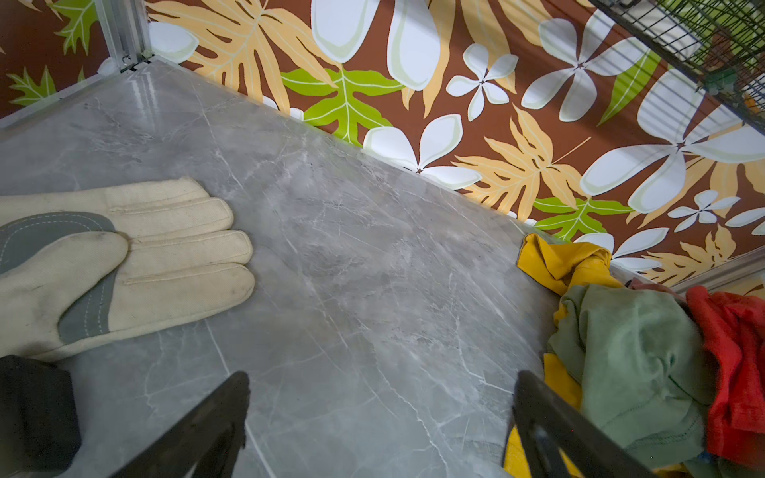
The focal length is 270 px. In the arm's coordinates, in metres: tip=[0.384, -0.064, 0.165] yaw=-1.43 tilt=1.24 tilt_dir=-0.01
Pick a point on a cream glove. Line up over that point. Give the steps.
Cream glove: pixel (181, 276)
Where the gripper would land: (296, 448)
Gap right in the image ≈ -0.116 m
Gap up in the image ≈ 0.101 m
Image right, in the arm's axes = (cos(yaw), sin(yaw)) = (cos(-1.43), sin(-1.43)) = (0.140, -0.990)
Image up, in the arm's axes = (-sin(yaw), cos(yaw)) = (0.990, 0.140)
Move = gap right · image right + gap up · image up = -0.116 · (0.140, -0.990) + 0.101 · (0.990, 0.140) = (0.084, 0.129) m
Target = tip + move = (0.384, -0.064) + (0.084, 0.129) = (0.468, 0.065) m
Length of the move = √(0.084² + 0.129²) = 0.154 m
Already lined up (within 0.02 m)? 0.154 ≥ 0.02, so no
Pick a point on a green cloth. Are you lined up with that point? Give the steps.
Green cloth: pixel (625, 342)
Where the gripper would land: (296, 448)
Gap right in the image ≈ 0.314 m
Gap up in the image ≈ 0.084 m
Image right, in the arm's axes = (cos(yaw), sin(yaw)) = (cos(-1.43), sin(-1.43)) = (0.140, -0.990)
Image up, in the arm's axes = (-sin(yaw), cos(yaw)) = (0.990, 0.140)
Move = gap right · image right + gap up · image up = 0.314 · (0.140, -0.990) + 0.084 · (0.990, 0.140) = (0.127, -0.299) m
Target = tip + move = (0.384, -0.064) + (0.127, -0.299) = (0.511, -0.363) m
Length of the move = √(0.127² + (-0.299)²) = 0.325 m
Lined up (within 0.02 m)? 0.325 ≥ 0.02, so no
